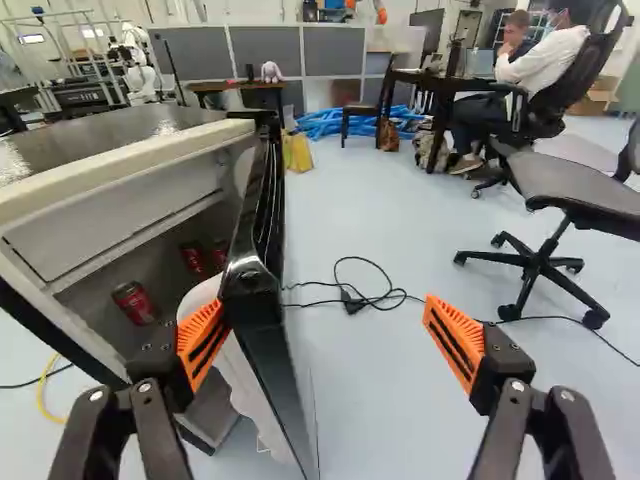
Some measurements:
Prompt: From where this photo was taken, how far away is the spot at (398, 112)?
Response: Approximately 341cm.

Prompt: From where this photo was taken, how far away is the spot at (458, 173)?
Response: Approximately 227cm.

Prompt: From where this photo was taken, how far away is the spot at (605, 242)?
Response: Approximately 147cm.

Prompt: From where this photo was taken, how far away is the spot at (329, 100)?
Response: Approximately 346cm.

